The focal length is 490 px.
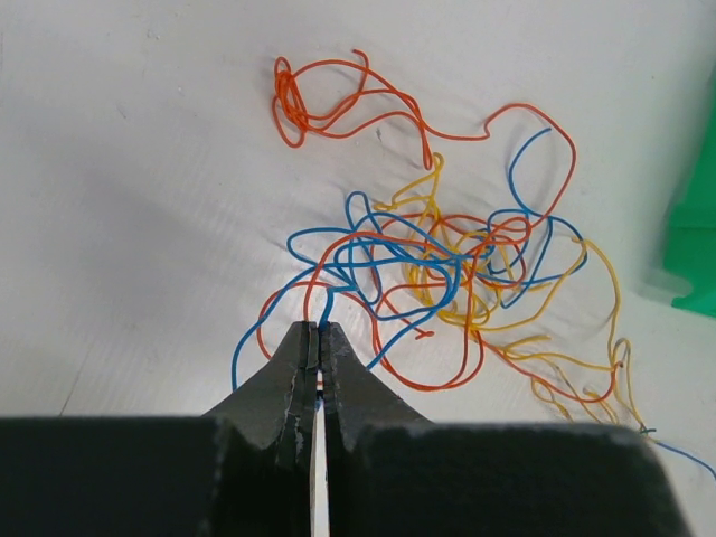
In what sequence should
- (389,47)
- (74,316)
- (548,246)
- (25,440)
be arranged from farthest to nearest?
(548,246), (389,47), (74,316), (25,440)

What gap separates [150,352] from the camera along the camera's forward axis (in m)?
0.242

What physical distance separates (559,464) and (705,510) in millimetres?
440

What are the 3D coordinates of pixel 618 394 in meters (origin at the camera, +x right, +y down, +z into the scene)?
(0.172, 0.084, 0.333)

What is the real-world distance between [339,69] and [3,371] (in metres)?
0.229

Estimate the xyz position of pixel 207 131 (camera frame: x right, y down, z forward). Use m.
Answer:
(-0.077, -0.070, 0.240)

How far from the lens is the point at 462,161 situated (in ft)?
0.929

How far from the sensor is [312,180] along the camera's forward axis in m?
0.259

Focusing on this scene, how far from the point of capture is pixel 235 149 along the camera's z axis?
245 mm

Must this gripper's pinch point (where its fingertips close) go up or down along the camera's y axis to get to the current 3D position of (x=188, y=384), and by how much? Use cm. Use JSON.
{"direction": "down", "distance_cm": 4.2}

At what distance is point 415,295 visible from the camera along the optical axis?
28.3 centimetres

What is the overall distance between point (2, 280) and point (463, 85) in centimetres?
26.2

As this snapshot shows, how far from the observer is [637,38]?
308 mm

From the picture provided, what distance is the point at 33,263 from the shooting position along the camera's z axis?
0.223m

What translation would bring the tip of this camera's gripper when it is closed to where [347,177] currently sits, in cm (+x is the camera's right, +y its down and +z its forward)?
(0.6, -6.9, 11.6)

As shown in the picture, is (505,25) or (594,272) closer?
(505,25)

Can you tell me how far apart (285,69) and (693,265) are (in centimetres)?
26.7

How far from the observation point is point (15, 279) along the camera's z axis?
0.221 meters

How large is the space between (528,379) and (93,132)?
28.5 centimetres

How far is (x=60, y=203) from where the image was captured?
22.4 centimetres

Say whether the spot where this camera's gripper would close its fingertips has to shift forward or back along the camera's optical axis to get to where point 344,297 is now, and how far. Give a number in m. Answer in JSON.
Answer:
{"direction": "forward", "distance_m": 0.122}

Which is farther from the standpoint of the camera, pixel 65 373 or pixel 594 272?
pixel 594 272

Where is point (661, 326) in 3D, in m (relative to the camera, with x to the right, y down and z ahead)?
(0.203, 0.039, 0.337)

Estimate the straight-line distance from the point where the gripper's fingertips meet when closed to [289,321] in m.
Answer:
0.117

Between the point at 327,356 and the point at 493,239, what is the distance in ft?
0.684

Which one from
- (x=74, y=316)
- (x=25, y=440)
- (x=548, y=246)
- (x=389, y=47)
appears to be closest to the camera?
(x=25, y=440)

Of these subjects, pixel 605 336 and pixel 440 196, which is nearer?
pixel 440 196
